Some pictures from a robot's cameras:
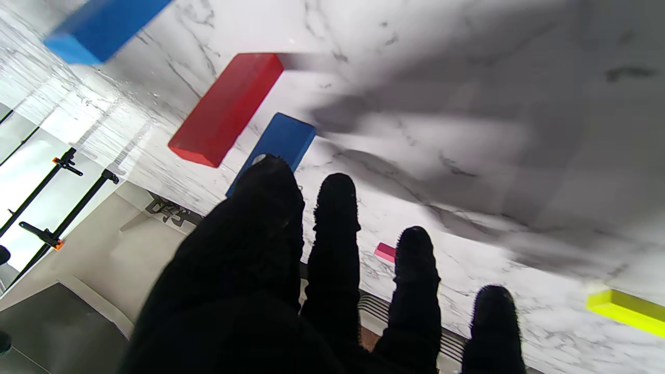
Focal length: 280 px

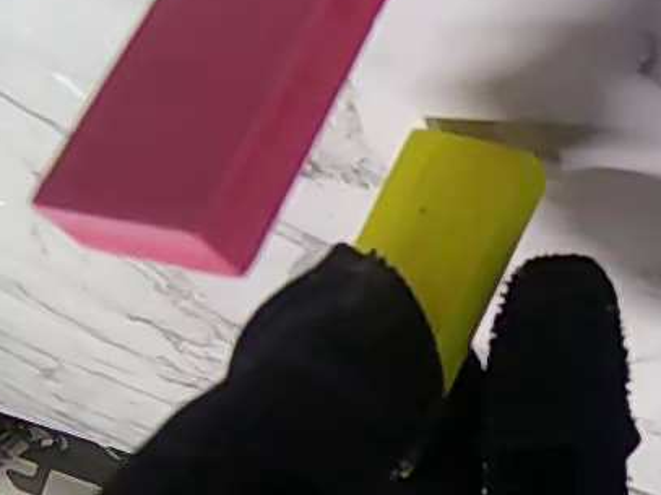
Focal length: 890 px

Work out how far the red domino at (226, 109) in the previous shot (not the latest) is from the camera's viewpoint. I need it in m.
Its depth is about 0.087 m.
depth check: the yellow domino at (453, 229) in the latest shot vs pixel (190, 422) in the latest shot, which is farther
The yellow domino at (453, 229) in the latest shot is deeper.
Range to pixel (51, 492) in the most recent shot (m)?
0.795 m.
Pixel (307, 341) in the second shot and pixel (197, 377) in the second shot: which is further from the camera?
Pixel (197, 377) in the second shot.
